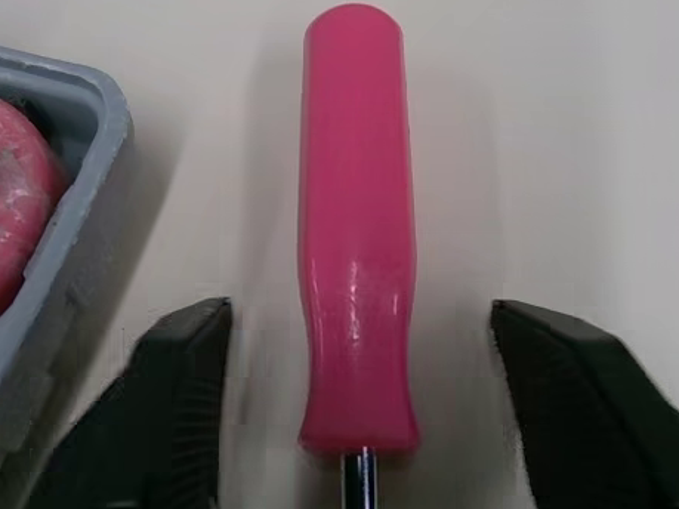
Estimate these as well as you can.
- the surface at (348, 33) camera distance: 115 mm
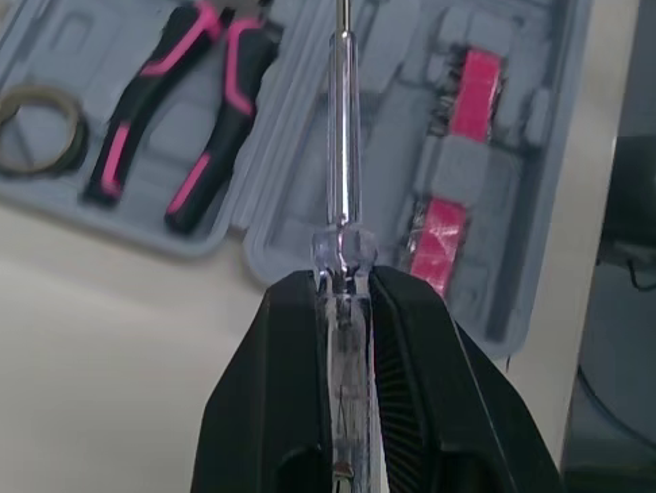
- the surface at (172, 168) camera distance: 207 mm
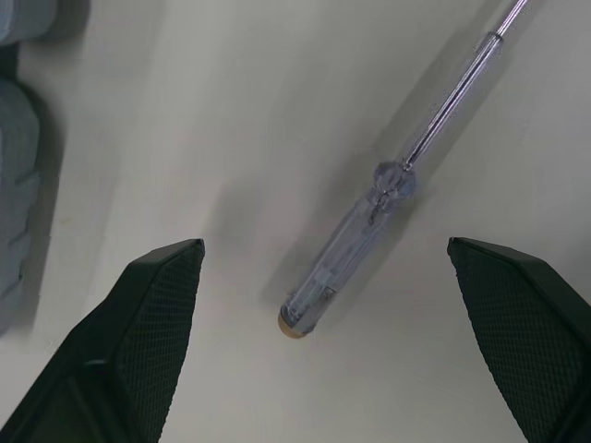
- the surface at (53, 125) camera distance: 102 mm
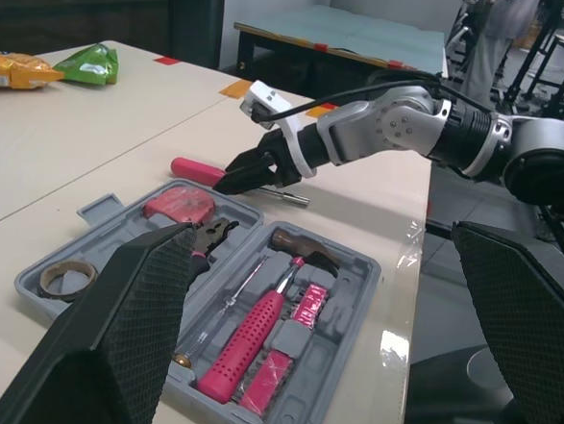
- the surface at (271, 165) camera distance: 408 mm
